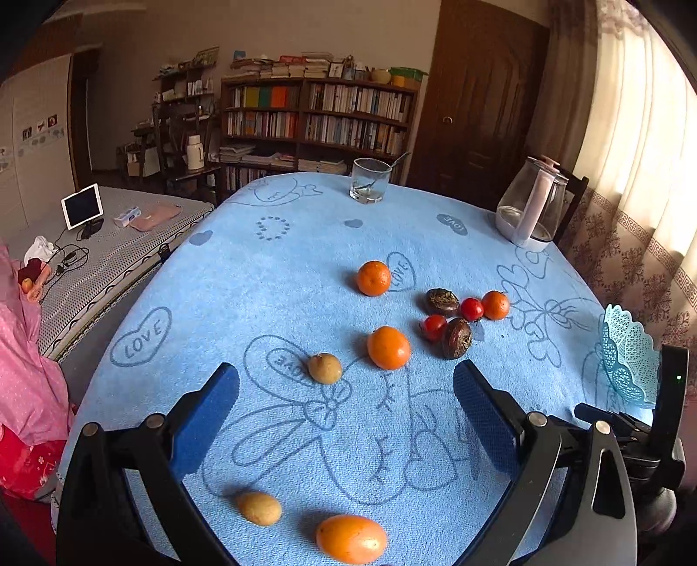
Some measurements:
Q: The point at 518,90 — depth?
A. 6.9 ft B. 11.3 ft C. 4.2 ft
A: C.
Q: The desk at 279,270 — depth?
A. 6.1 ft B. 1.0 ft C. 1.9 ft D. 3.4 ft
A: B.
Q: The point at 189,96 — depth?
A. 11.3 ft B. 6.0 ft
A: B.
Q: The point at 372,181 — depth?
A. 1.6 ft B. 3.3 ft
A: A.
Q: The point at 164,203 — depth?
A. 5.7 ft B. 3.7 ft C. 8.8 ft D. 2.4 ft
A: B.
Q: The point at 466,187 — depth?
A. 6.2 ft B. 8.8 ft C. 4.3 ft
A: A.
